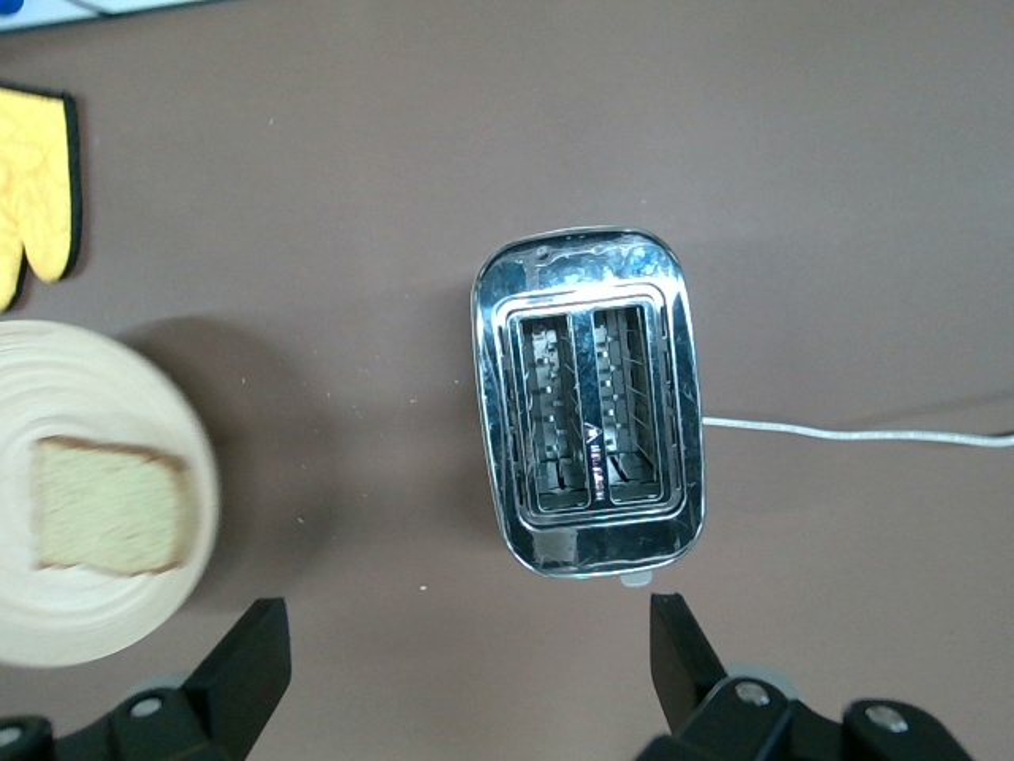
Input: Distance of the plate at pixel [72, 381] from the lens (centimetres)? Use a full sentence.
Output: The plate at pixel [72, 381] is at a depth of 59.3 cm.
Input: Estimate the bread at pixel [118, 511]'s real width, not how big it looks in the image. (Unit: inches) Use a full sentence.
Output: The bread at pixel [118, 511] is roughly 6.2 in across.
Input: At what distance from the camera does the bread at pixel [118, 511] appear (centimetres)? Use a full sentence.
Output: The estimated depth of the bread at pixel [118, 511] from the camera is 59.8 cm.
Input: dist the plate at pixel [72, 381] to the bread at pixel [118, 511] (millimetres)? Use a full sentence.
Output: As the crow flies, the plate at pixel [72, 381] to the bread at pixel [118, 511] is 135 mm.
